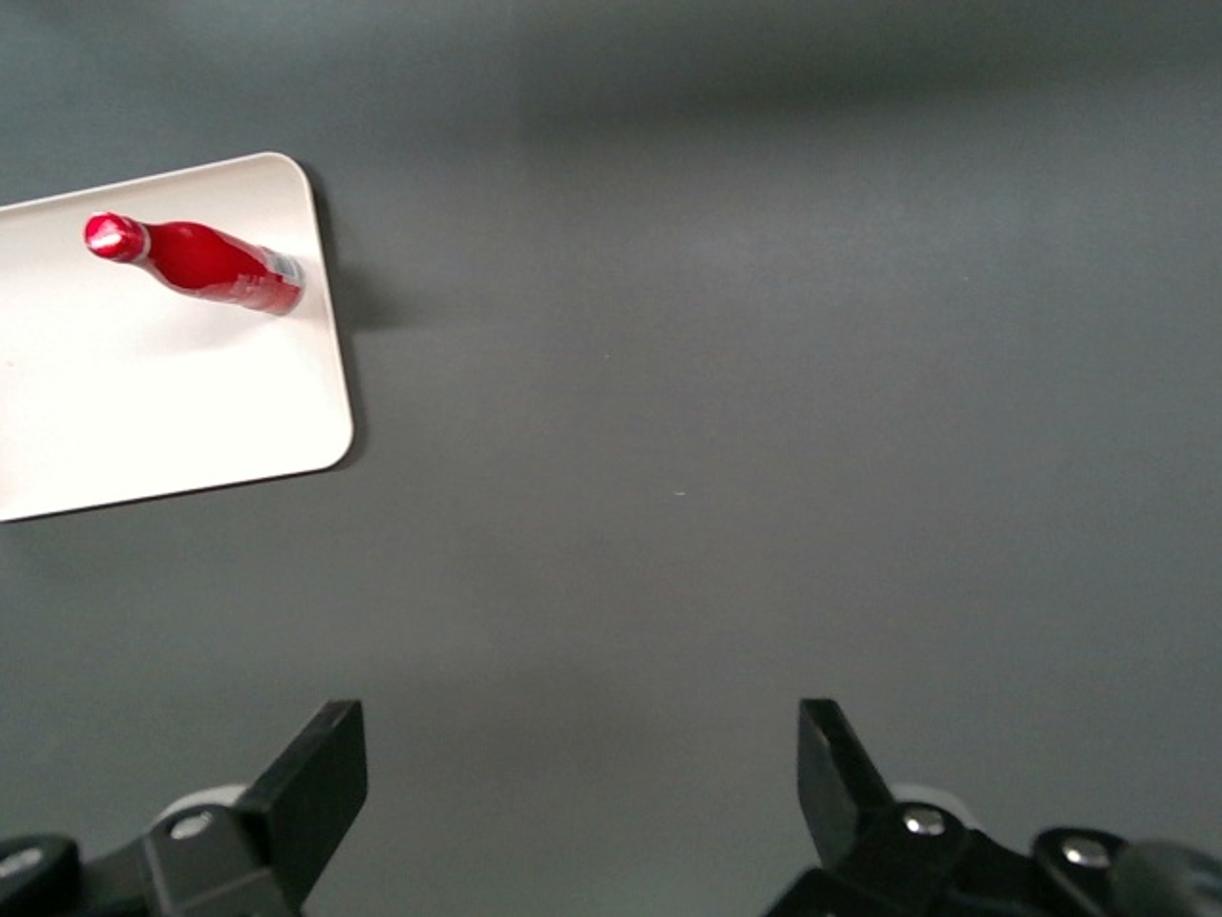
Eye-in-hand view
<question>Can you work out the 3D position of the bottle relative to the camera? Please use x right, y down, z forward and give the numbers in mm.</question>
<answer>(-281, -132, 491)</answer>
